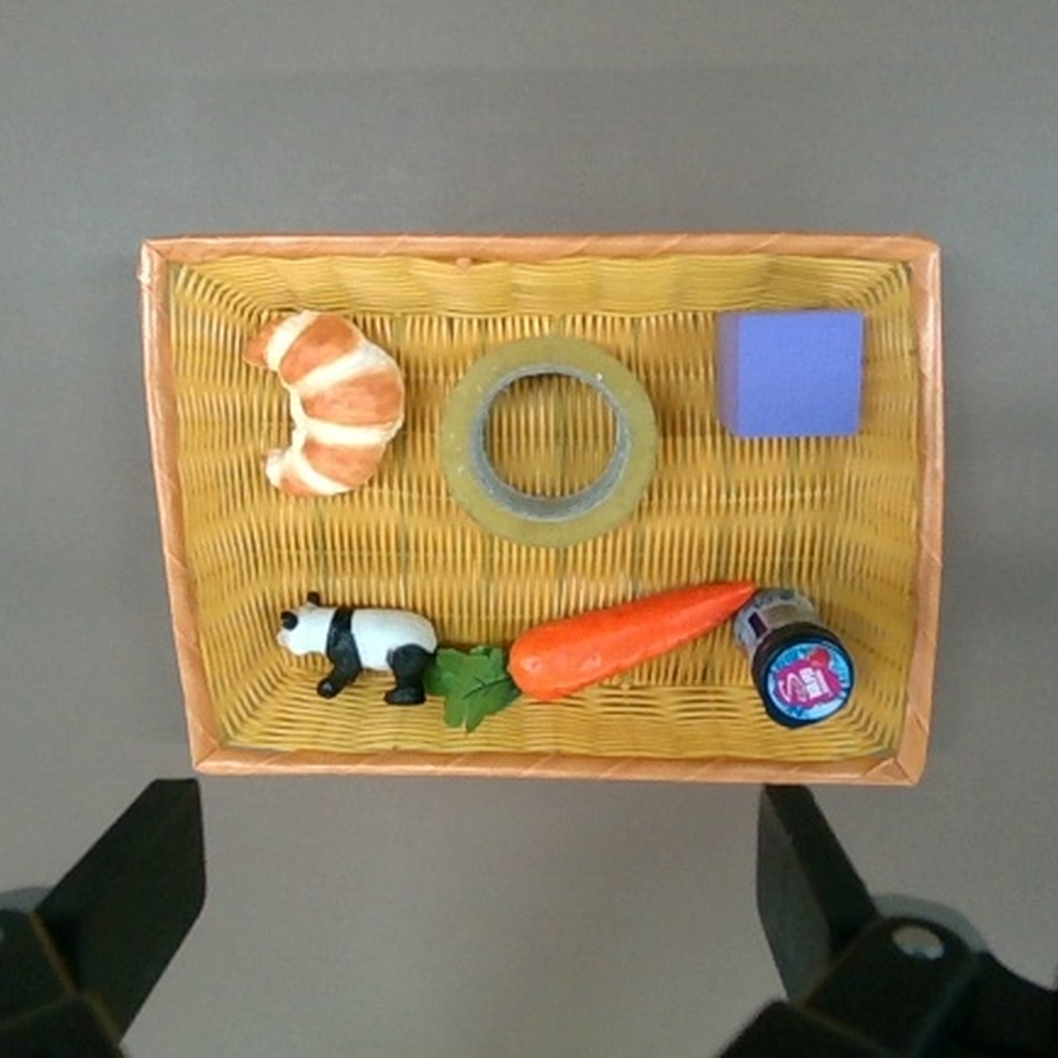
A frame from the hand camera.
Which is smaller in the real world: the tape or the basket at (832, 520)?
The tape
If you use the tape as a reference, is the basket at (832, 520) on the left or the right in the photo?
Right
